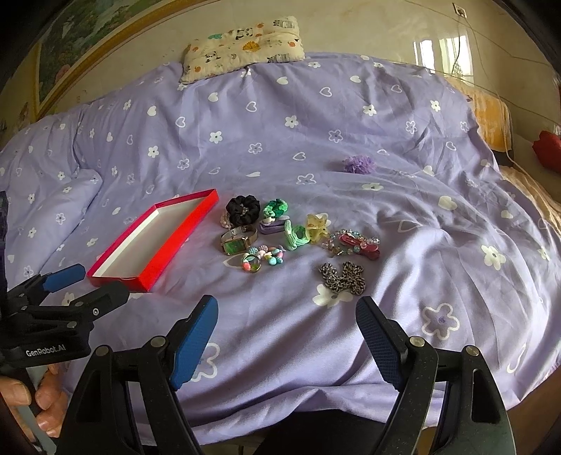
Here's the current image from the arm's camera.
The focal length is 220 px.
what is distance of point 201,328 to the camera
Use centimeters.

8.8 centimeters

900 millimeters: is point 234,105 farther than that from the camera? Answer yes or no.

no

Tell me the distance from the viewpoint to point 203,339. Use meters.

0.089 meters

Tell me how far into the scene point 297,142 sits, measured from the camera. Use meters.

0.593 meters

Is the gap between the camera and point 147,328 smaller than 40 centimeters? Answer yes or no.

yes

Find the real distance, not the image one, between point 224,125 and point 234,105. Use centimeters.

7.6 centimeters

